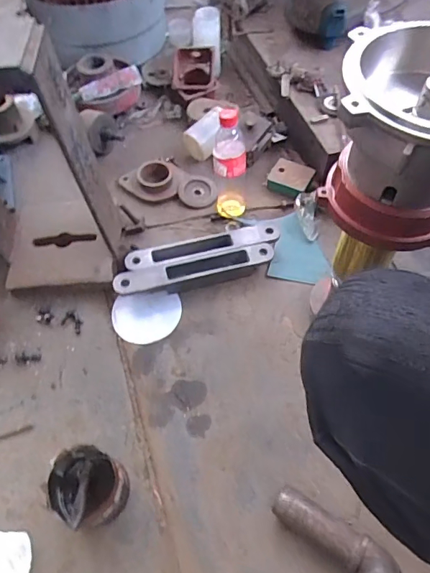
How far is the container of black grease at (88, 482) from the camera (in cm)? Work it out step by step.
Edge pixels: (87, 444), (87, 527)
Actual span ~ 12.1 cm
Span in pixels = 527 - 444 = 83 px
Focal length ~ 440 px
Distance from the camera = focal length * actual span / span in pixels = 440 * 12.1 / 83 = 64.1 cm
